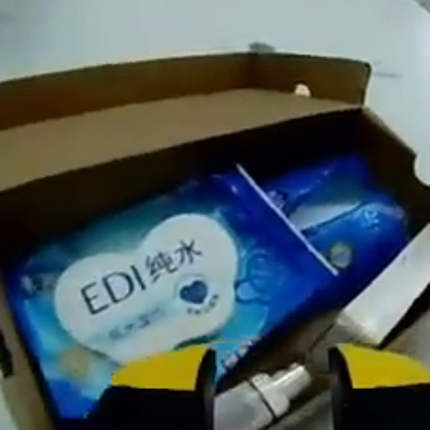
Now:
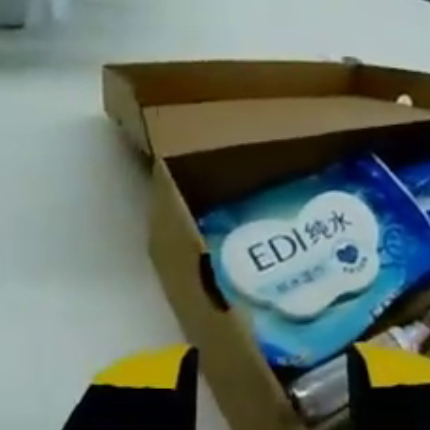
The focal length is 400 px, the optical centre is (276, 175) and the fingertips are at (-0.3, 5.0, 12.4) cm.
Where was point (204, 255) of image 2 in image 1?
out of view
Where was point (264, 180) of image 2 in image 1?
[105, 205]
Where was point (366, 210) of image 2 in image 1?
[224, 234]
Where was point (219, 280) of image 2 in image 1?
[43, 328]
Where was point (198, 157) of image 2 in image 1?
[7, 195]
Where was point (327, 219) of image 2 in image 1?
[172, 250]
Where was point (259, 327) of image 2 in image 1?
[93, 378]
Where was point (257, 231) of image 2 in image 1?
[92, 267]
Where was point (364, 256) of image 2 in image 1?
[215, 293]
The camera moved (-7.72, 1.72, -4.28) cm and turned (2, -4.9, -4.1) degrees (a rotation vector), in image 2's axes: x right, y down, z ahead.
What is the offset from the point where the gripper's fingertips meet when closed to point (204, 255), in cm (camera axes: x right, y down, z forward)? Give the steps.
Same point in image 1: out of view, so can't triangulate
Depth by eye ≈ 17.0 cm
Right of the camera ≈ -3.2 cm
Down from the camera ≈ 3.5 cm
From the fingertips = (right, down, depth) - fingertips = (-3.2, 3.5, 17.0) - (-0.3, 5.0, 12.4) = (-2.9, -1.5, 4.6) cm
Would closing now pinch that exact spot? no
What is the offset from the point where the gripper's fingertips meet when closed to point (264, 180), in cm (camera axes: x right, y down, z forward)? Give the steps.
Same point in image 1: (105, 205)
Lens distortion: too large to triangulate
Depth by eye ≈ 26.3 cm
Right of the camera = (x - centre x) · depth / focal length = (264 - 276) · 26.3 / 400 = -0.8 cm
Down from the camera = (y - centre y) · depth / focal length = (180 - 175) · 26.3 / 400 = 0.3 cm
From the fingertips = (right, down, depth) - fingertips = (-0.8, 0.3, 26.3) - (-0.3, 5.0, 12.4) = (-0.5, -4.7, 13.9) cm
Would closing now pinch that exact spot? no
